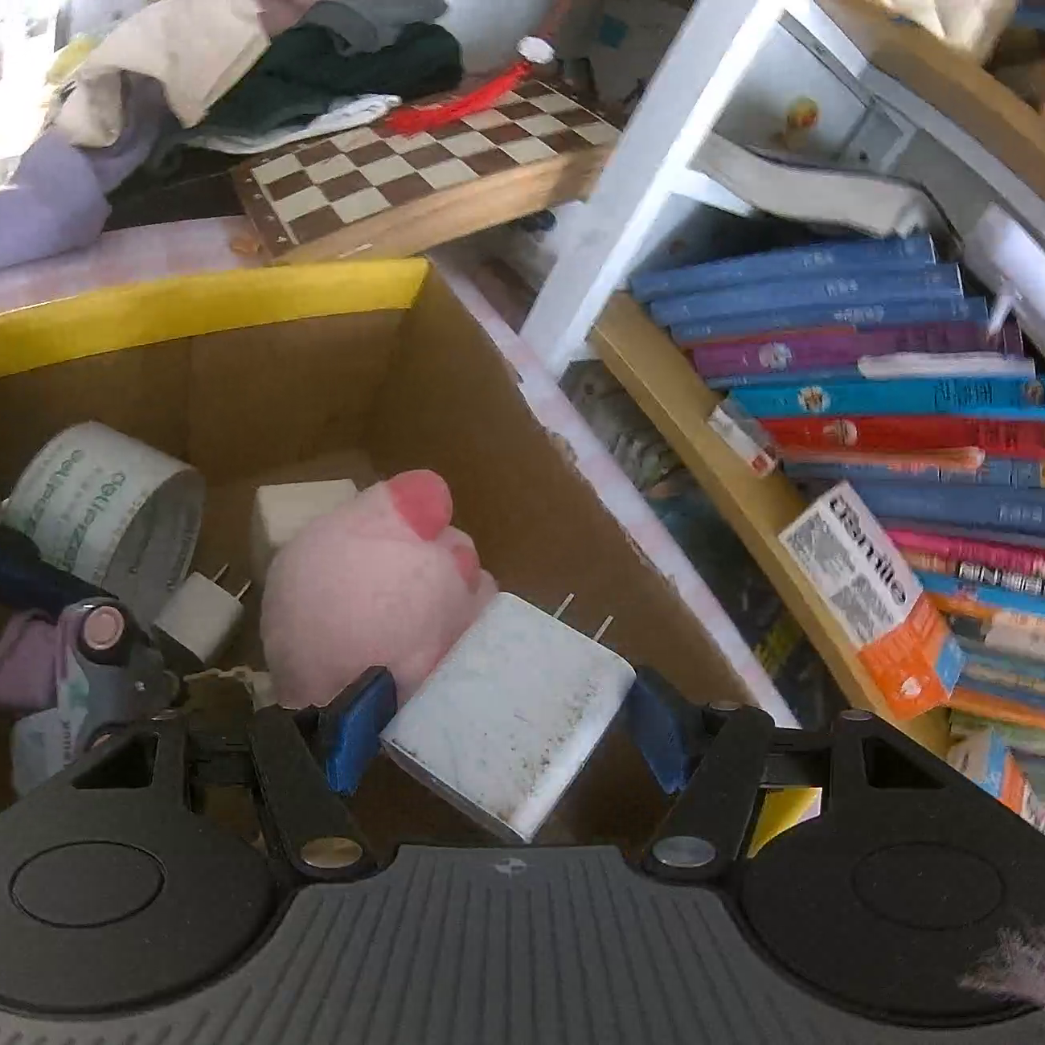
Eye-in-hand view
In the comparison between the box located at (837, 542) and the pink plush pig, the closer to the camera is the pink plush pig.
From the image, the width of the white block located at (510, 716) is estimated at 3.8 cm.
